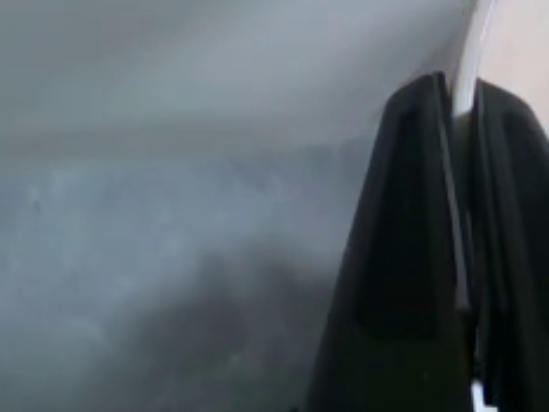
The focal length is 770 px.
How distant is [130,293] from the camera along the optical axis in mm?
784

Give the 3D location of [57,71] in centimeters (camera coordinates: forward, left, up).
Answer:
(45.5, 12.0, 7.7)

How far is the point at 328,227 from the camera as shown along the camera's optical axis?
32.57 inches

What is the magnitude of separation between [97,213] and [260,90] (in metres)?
0.301

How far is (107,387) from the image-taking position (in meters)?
0.770

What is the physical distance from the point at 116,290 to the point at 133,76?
350 millimetres

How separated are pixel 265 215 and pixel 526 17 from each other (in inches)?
26.72

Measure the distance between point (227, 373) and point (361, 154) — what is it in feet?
0.876

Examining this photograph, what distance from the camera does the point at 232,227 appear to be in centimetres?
80.9

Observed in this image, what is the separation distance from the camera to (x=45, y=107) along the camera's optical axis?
51.6cm

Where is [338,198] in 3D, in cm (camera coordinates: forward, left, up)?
(83.2, -7.1, 0.8)

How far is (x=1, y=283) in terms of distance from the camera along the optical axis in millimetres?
765

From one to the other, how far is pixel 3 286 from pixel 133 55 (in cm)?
39.3

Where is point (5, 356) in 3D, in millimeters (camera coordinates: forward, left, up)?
(758, 238, -135)

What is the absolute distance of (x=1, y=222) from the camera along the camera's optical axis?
771 millimetres

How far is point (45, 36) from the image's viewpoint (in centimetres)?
40.0

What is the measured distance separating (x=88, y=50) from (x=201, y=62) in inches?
2.71

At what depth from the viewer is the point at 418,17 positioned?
437 mm
